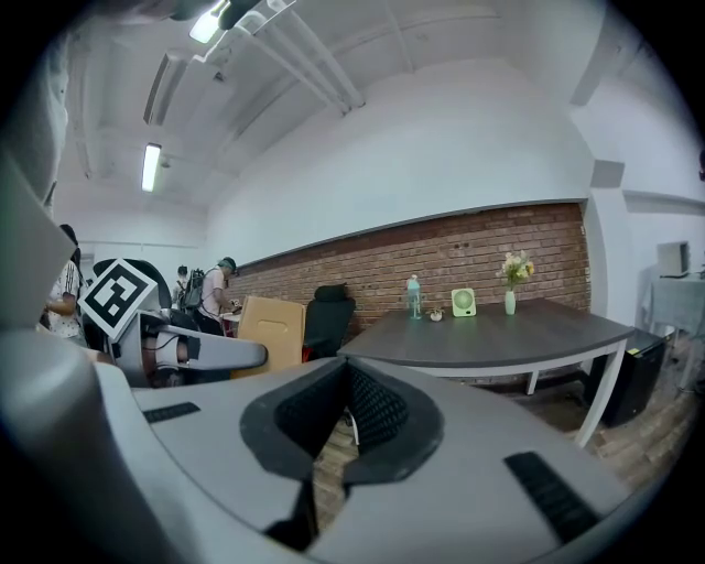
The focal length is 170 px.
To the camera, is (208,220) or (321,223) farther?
(208,220)

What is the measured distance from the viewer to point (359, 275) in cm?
146.5

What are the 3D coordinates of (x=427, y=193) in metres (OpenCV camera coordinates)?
(0.541, -0.603, 1.046)

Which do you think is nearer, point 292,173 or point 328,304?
point 328,304

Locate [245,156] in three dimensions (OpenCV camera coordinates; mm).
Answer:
(-1685, -1918, 2013)

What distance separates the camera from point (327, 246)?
1616 millimetres

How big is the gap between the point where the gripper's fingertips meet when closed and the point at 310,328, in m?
1.376

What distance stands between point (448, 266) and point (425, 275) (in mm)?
187

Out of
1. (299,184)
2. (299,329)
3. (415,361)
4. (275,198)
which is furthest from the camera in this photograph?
(275,198)

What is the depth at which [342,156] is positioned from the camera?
1.357m

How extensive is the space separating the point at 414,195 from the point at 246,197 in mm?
2415

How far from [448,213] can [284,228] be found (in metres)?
1.579

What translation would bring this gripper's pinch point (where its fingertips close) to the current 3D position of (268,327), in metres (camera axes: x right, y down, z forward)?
(-0.092, 0.006, 0.074)

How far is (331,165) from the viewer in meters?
1.418

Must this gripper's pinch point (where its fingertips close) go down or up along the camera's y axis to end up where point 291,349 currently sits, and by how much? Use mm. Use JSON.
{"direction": "down", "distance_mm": 33}

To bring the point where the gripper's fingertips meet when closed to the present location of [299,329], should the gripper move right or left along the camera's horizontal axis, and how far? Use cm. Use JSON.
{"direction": "left", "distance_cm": 6.0}

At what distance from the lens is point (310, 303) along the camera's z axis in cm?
155.6

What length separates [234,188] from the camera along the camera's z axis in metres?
2.393

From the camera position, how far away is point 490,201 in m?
0.847

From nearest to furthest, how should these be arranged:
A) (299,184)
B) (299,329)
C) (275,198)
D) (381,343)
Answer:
1. (299,329)
2. (381,343)
3. (299,184)
4. (275,198)

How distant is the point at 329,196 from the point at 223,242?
2444 mm

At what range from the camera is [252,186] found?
2.067 metres

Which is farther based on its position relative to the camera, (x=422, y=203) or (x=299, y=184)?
(x=299, y=184)

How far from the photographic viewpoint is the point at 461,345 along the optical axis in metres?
0.528

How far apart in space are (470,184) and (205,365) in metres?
1.420

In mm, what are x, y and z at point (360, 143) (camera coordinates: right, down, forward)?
(81, -1218, 1264)

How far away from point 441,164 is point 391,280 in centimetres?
96.7
